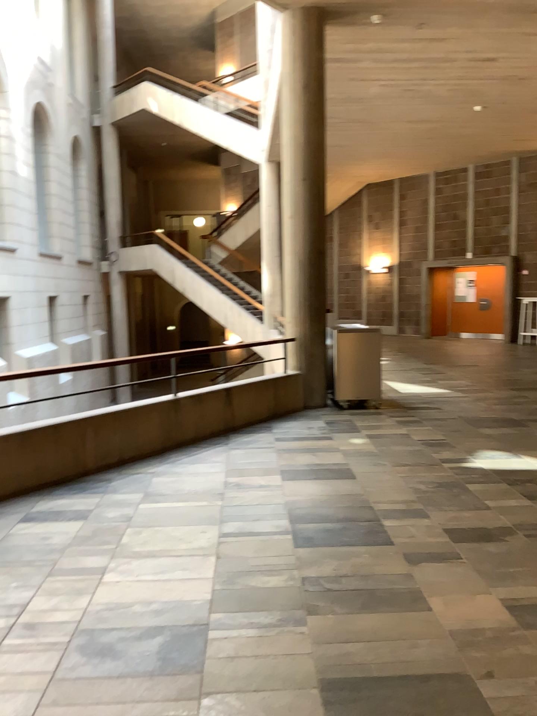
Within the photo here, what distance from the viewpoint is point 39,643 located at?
8.46 feet

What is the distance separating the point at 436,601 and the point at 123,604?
1.51 meters

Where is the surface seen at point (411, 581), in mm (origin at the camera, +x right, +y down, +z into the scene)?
(734, 1182, 3035)

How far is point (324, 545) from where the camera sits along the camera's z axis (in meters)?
3.49

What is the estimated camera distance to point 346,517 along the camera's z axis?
3.90m

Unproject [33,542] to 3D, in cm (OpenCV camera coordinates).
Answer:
(-143, 118, 363)

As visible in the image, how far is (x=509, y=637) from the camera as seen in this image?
2541 millimetres

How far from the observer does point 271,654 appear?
8.12 ft

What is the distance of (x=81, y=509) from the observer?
4152mm

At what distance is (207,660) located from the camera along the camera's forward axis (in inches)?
96.7

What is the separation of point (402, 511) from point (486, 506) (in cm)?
58

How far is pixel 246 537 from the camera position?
11.9ft

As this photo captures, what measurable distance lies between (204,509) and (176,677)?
1.78m

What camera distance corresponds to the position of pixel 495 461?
4945 mm

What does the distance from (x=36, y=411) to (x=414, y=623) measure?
132 inches

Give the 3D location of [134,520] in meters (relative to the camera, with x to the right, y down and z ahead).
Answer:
(-0.88, 1.13, 3.94)
